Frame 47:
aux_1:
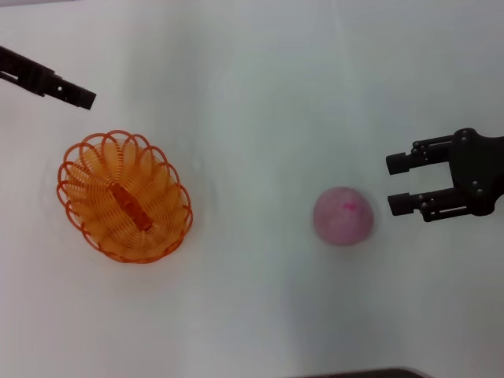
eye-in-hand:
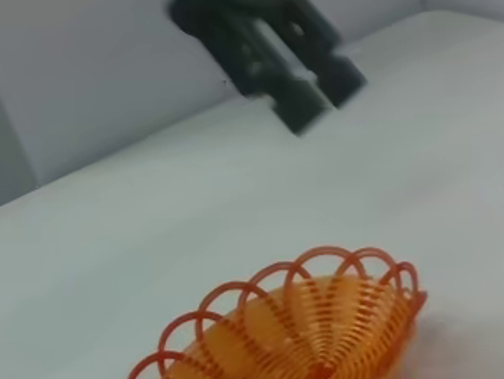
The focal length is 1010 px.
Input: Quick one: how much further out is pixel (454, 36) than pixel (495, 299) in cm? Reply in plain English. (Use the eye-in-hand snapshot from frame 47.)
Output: Compared with pixel (495, 299), pixel (454, 36) is farther from the lens by 36.5 centimeters.
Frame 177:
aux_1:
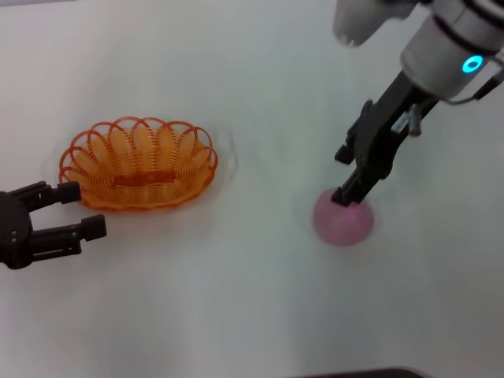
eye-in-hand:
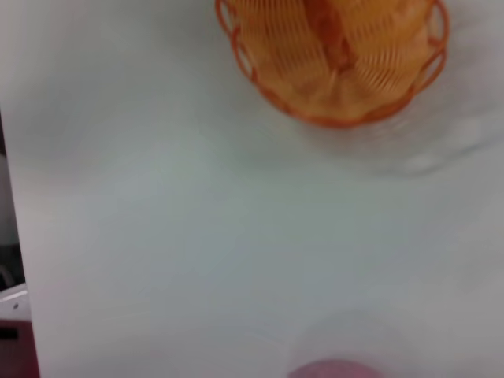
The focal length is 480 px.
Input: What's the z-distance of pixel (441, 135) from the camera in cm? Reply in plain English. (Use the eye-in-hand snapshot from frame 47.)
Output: The estimated depth of pixel (441, 135) from the camera is 72.8 centimeters.
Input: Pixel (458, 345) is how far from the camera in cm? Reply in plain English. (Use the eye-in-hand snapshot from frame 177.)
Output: Relative to the camera, pixel (458, 345) sits at a depth of 24.3 centimeters.
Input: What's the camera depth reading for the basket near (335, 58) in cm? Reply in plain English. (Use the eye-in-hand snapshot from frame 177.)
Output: The basket near (335, 58) appears at a camera distance of 27.7 centimeters.
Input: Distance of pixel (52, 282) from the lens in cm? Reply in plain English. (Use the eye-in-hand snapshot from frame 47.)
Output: Seen from the camera, pixel (52, 282) lies at a depth of 71.5 centimeters.
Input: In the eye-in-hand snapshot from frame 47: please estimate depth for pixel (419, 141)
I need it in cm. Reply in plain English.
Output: The distance between the lens and pixel (419, 141) is 72.8 centimeters.
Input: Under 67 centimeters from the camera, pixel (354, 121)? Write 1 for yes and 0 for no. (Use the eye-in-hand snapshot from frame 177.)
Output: 1
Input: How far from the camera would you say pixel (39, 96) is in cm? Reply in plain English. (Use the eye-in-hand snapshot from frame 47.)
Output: The depth of pixel (39, 96) is 86.8 centimeters.
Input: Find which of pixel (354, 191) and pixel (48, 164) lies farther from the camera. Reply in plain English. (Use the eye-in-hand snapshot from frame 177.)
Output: Of pixel (354, 191) and pixel (48, 164), the one sitting further away is pixel (48, 164).
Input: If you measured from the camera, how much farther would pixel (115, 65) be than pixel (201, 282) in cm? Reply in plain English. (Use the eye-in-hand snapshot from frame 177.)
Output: From the viewpoint, pixel (115, 65) is farther than pixel (201, 282) by approximately 6.3 centimeters.
